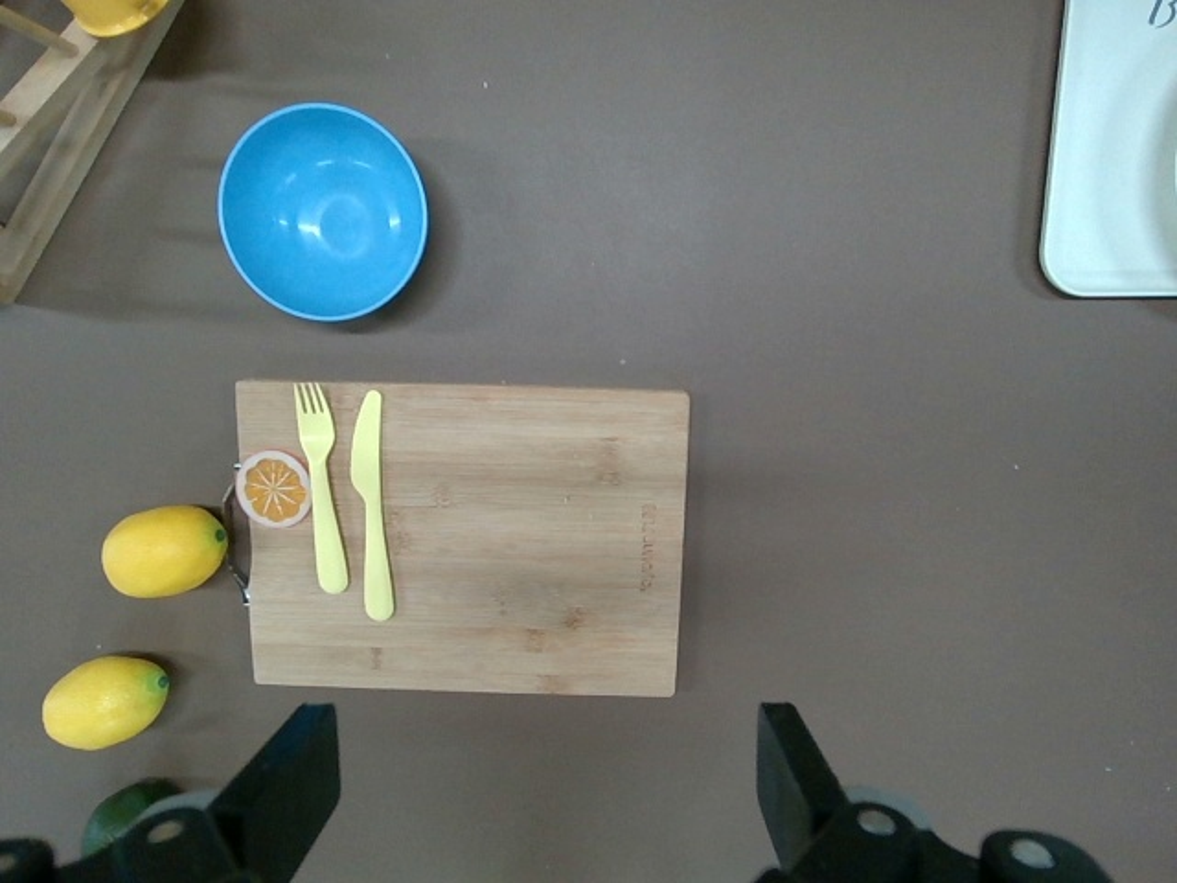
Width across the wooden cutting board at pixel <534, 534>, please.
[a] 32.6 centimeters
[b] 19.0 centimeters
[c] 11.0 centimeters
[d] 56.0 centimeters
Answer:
a
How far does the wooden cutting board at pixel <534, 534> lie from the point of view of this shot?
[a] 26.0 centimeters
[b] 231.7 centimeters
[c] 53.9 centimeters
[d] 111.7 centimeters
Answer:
c
